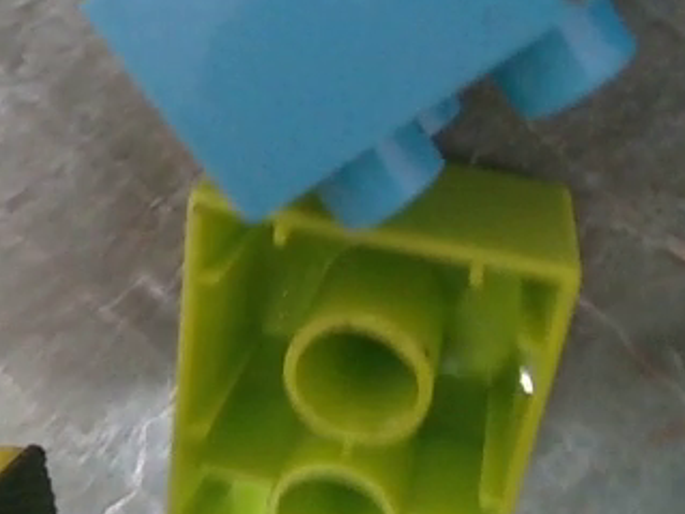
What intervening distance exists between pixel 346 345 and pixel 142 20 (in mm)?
39

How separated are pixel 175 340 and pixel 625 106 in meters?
0.059

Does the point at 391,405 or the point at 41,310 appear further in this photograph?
the point at 41,310

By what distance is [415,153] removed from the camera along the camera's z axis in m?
0.059

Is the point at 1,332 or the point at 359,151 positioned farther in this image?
the point at 1,332

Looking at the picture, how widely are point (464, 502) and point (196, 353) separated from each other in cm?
3.0

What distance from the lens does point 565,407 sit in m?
0.097

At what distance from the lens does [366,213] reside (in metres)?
0.061

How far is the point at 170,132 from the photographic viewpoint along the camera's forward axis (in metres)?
0.092

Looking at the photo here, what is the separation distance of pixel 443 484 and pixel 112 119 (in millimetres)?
53

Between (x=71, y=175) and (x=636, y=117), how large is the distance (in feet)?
0.205

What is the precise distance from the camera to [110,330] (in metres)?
0.106

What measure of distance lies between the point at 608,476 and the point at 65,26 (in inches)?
3.13

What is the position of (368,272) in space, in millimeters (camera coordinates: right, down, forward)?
(2, 1, 79)

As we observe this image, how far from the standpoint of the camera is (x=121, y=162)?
9.5 centimetres

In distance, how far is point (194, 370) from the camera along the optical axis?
79 mm

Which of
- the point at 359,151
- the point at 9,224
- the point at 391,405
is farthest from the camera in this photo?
the point at 9,224

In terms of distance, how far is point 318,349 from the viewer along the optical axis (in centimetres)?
7.9

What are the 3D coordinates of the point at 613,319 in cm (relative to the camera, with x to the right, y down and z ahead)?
(2.9, 0.7, 9.1)

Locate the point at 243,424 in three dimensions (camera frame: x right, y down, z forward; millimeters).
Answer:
(-10, 17, 89)

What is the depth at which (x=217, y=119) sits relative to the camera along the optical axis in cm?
5.7

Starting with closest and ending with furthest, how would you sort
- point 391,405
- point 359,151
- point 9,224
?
point 359,151 < point 391,405 < point 9,224

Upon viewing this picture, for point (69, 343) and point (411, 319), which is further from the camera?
point (69, 343)
